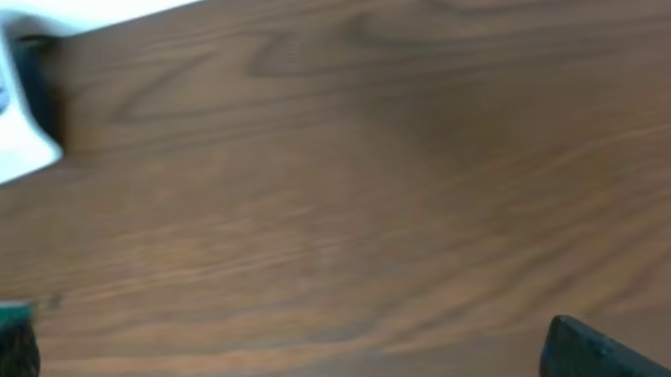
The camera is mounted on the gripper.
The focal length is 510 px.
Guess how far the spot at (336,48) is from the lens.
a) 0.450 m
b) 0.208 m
a)

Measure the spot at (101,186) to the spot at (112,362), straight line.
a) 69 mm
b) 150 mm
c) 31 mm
b)

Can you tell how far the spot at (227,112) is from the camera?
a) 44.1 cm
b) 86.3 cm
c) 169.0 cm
a)

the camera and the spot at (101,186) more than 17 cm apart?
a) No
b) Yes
b)

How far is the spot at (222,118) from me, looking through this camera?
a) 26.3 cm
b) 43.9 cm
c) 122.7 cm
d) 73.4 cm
b)

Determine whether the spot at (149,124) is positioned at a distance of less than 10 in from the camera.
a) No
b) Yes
a)

